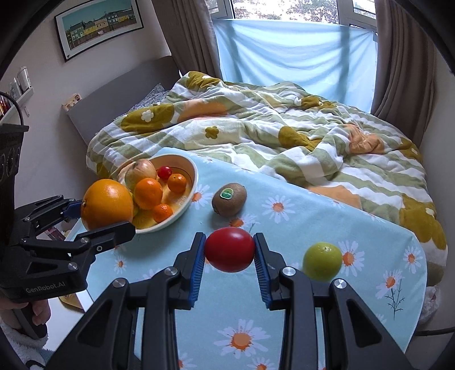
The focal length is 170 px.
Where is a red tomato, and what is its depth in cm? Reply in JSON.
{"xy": [229, 249], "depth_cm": 10.5}
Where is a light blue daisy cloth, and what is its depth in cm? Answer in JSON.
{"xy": [299, 228], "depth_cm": 25.8}
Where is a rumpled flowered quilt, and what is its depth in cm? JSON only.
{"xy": [270, 128], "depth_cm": 68.1}
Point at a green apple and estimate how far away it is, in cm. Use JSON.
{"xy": [322, 260], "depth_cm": 17.6}
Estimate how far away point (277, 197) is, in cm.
30.2
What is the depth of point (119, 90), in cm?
98.1
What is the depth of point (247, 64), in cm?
120.4
